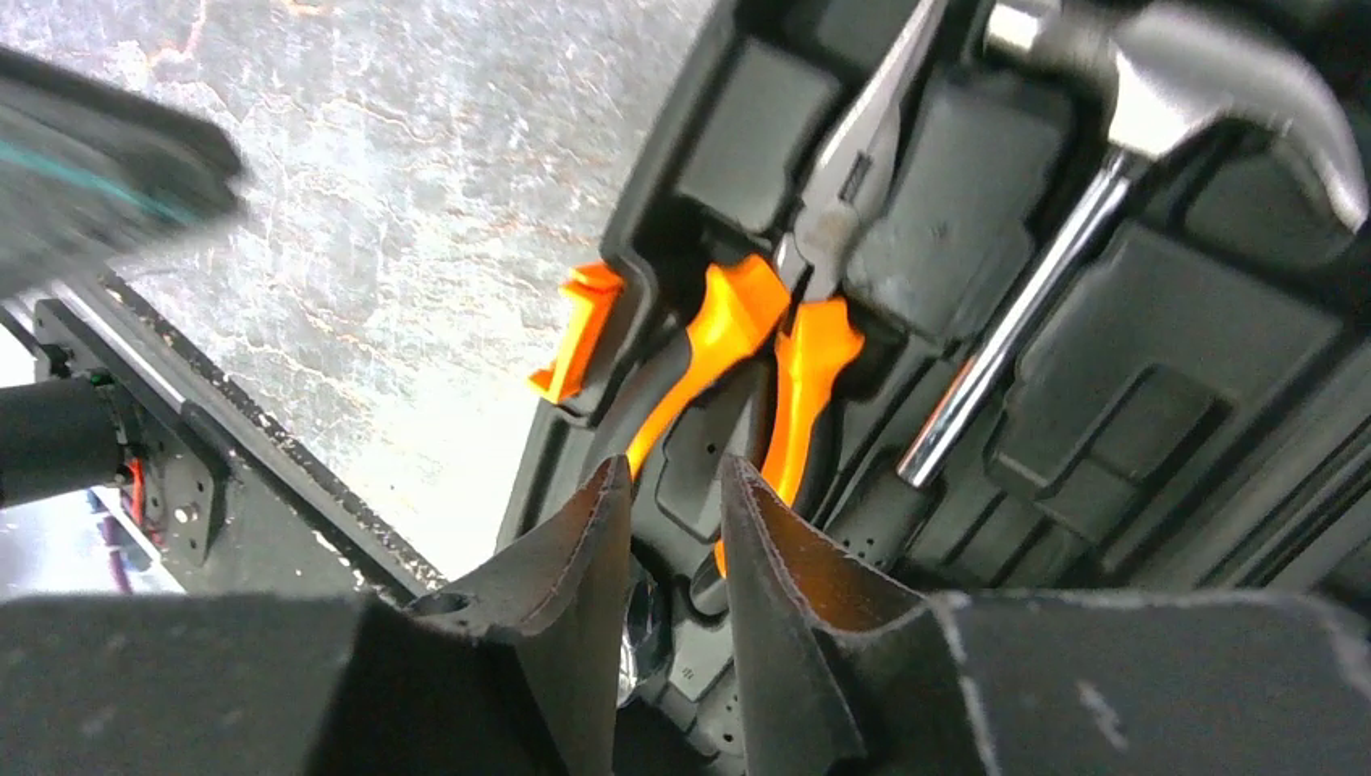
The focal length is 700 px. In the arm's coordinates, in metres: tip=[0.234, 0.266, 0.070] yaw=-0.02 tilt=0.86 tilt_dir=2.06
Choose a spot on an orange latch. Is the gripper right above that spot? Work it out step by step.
Orange latch: at (592, 290)
Spot straight below the gripper: (753, 433)
Gap right in the image: about -0.035 m
Gap up in the image: about 0.037 m
Image right, in the arm's axes = (cos(yaw), sin(yaw)) = (cos(-0.02), sin(-0.02)) = (1.000, -0.020)
Image up, in the arm's axes = (-sin(yaw), cos(yaw)) = (0.020, 1.000)
Move = gap right * image right + gap up * image up = -0.035 * (1.000, -0.020) + 0.037 * (0.020, 1.000) = (-0.034, 0.038) m
New position = tip + move = (0.234, 0.266) + (-0.034, 0.038) = (0.200, 0.304) m
Distance to move = sqrt((-0.034)^2 + 0.038^2) = 0.051 m
Lined up (within 0.02 m)? 0.051 >= 0.02, so no
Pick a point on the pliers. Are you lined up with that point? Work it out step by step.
Pliers: at (773, 295)
Spot straight below the gripper: (753, 433)
Gap right in the image: about 0.011 m
Gap up in the image: about 0.037 m
Image right, in the arm's axes = (cos(yaw), sin(yaw)) = (cos(-0.02), sin(-0.02)) = (1.000, -0.020)
Image up, in the arm's axes = (-sin(yaw), cos(yaw)) = (0.020, 1.000)
Move = gap right * image right + gap up * image up = 0.011 * (1.000, -0.020) + 0.037 * (0.020, 1.000) = (0.012, 0.037) m
New position = tip + move = (0.234, 0.266) + (0.012, 0.037) = (0.246, 0.303) m
Distance to move = sqrt(0.012^2 + 0.037^2) = 0.039 m
Lined up (within 0.02 m)? 0.039 >= 0.02, so no
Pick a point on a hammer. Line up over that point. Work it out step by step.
Hammer: at (1187, 71)
Spot straight below the gripper: (753, 433)
Gap right in the image: about 0.085 m
Gap up in the image: about 0.077 m
Image right, in the arm's axes = (cos(yaw), sin(yaw)) = (cos(-0.02), sin(-0.02)) = (1.000, -0.020)
Image up, in the arm's axes = (-sin(yaw), cos(yaw)) = (0.020, 1.000)
Move = gap right * image right + gap up * image up = 0.085 * (1.000, -0.020) + 0.077 * (0.020, 1.000) = (0.087, 0.075) m
New position = tip + move = (0.234, 0.266) + (0.087, 0.075) = (0.321, 0.341) m
Distance to move = sqrt(0.087^2 + 0.075^2) = 0.115 m
Lined up before moving (within 0.02 m)? 0.115 >= 0.02, so no
